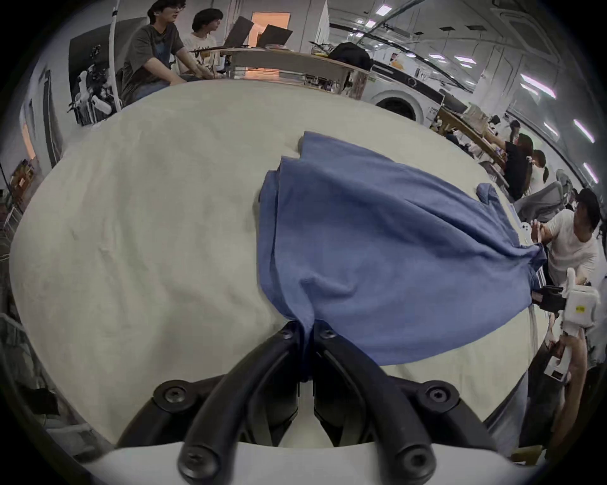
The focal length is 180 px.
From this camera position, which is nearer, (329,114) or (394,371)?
(394,371)

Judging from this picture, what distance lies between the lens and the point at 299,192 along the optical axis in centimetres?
14.7

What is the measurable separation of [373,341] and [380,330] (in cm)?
1.0

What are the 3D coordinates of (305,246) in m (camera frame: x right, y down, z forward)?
(0.001, 0.003, 0.135)

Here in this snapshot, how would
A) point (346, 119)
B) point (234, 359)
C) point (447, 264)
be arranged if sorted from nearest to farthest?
point (234, 359) → point (447, 264) → point (346, 119)

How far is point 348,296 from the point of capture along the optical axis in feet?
0.404

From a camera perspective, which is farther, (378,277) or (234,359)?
(378,277)

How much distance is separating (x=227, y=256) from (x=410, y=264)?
155mm

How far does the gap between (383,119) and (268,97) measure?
1.212ft

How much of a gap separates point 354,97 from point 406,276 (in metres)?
1.388

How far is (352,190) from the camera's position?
0.148m

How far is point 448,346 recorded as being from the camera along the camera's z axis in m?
0.116

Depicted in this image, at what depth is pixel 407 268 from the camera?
0.465 ft

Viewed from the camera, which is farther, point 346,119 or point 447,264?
point 346,119

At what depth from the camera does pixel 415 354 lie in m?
0.113

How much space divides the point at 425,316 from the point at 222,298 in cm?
16.3

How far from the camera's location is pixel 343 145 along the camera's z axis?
0.686 feet

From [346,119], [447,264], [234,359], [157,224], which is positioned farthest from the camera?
[346,119]

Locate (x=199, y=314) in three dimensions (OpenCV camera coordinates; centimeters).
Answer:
(-7.1, 4.9, 10.4)

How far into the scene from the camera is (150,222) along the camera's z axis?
122 millimetres

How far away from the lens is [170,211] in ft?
0.432

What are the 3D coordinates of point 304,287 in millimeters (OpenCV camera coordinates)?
(0, 30, 117)

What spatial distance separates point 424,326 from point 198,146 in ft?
1.041
